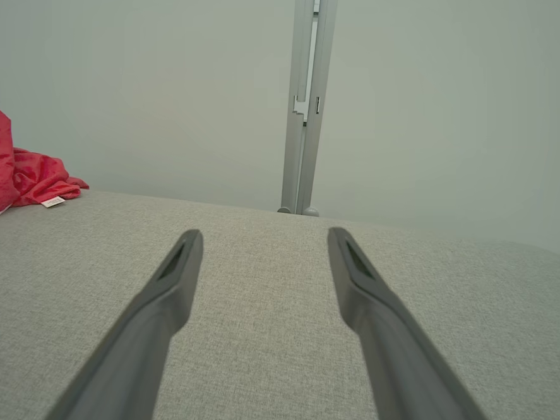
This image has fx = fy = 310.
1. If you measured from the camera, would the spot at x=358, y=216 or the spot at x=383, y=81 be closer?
The spot at x=383, y=81
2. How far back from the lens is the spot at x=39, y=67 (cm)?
About 72.1 cm
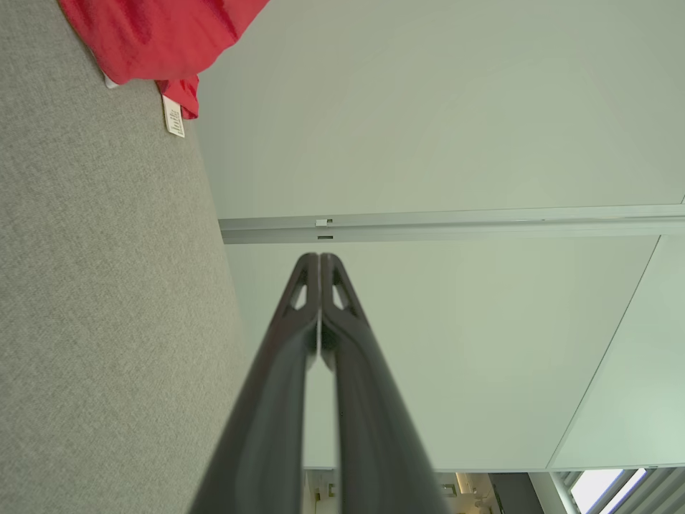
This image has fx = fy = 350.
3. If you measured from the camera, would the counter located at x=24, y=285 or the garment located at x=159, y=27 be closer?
The counter
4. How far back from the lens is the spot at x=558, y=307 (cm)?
About 88.8 cm
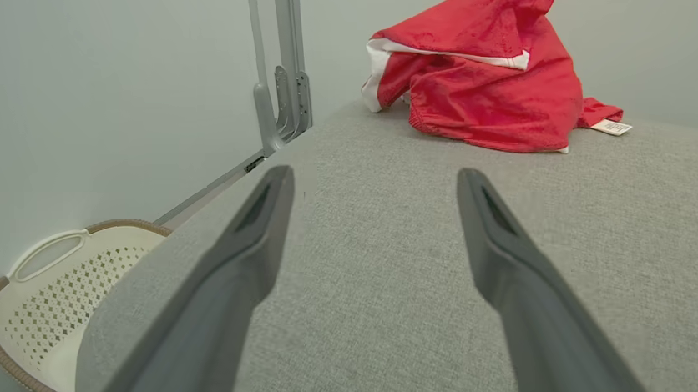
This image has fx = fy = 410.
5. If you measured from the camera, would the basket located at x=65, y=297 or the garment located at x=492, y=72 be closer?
The garment
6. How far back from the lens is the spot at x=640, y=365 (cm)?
About 21.5 cm
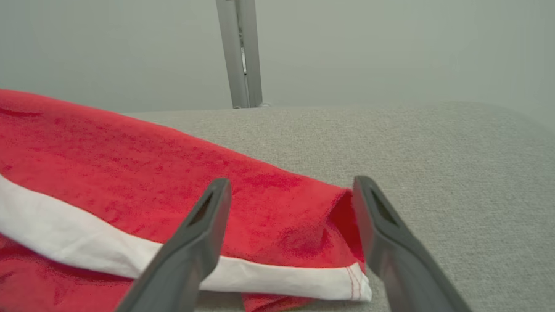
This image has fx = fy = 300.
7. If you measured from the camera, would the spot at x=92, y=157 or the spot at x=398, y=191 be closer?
The spot at x=92, y=157
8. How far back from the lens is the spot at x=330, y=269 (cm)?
About 16.9 cm
